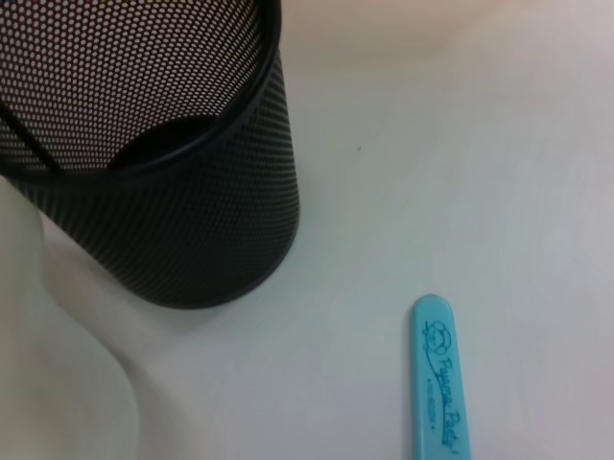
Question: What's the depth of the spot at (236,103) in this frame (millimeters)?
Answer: 130

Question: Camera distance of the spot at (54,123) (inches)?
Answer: 7.7

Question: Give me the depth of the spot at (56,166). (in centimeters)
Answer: 19.6

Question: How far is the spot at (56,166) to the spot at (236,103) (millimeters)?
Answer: 94

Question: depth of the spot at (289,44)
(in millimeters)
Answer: 261

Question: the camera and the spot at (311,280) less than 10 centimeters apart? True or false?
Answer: false

